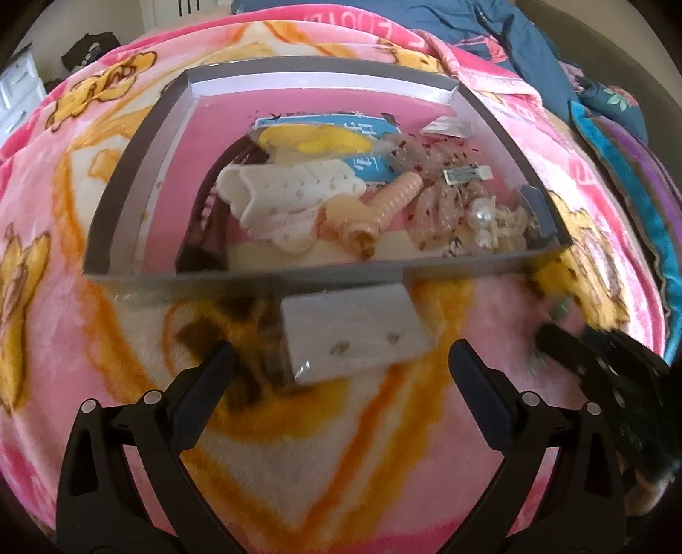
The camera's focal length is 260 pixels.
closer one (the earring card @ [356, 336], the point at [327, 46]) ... The earring card @ [356, 336].
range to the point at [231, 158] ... 123 mm.
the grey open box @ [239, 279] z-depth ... 100 mm.
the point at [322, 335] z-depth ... 109 mm.
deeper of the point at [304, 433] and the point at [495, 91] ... The point at [495, 91].
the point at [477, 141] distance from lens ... 221 mm.
